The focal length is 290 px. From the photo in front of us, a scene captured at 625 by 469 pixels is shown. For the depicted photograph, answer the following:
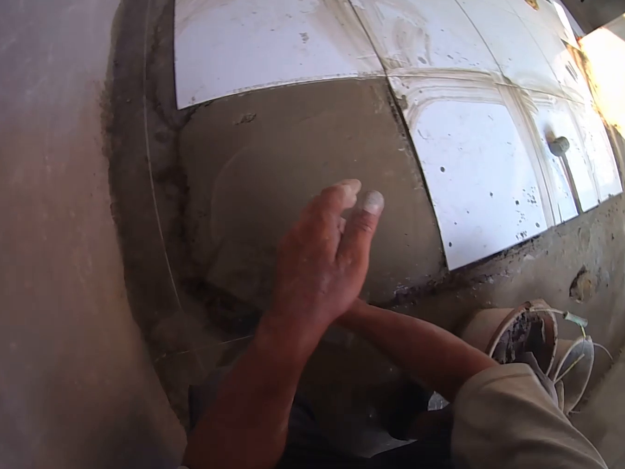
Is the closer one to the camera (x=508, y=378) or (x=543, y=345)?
(x=508, y=378)

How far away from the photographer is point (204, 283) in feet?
1.703

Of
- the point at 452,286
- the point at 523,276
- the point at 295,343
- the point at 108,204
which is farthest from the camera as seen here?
the point at 523,276

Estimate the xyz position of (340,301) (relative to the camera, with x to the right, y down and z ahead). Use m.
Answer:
(0.021, 0.050, 0.208)

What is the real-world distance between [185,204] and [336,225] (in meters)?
0.425

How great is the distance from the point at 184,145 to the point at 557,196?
3.699 feet

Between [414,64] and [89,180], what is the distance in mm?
822

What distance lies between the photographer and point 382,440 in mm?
577

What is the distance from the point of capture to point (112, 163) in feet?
1.784

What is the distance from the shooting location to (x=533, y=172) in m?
0.690

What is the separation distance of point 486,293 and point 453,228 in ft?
0.748

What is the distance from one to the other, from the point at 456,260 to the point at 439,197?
0.498ft

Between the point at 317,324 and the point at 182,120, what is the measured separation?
556 mm

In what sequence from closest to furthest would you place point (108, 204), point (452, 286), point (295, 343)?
point (295, 343), point (108, 204), point (452, 286)

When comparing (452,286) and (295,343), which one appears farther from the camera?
(452,286)

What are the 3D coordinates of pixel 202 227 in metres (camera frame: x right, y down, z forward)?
(-0.215, -0.015, 0.528)

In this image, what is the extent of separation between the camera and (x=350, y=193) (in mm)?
259

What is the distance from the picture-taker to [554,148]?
2.309ft

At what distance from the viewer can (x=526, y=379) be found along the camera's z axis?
204 mm

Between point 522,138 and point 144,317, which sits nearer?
point 144,317

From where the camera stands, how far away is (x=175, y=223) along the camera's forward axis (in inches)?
21.34

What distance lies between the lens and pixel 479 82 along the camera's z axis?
667mm

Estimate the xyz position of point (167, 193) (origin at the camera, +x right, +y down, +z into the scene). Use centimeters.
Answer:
(-31.1, -9.1, 55.5)
